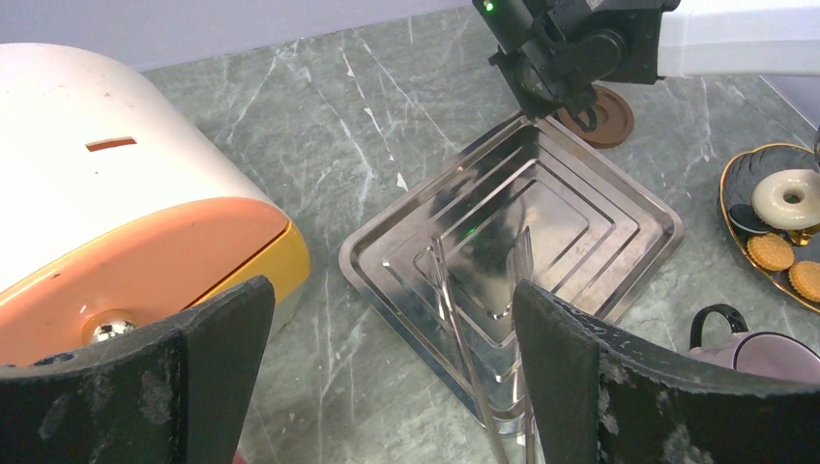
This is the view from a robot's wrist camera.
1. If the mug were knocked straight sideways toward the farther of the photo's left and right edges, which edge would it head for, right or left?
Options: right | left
left
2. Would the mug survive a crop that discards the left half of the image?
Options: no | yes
yes
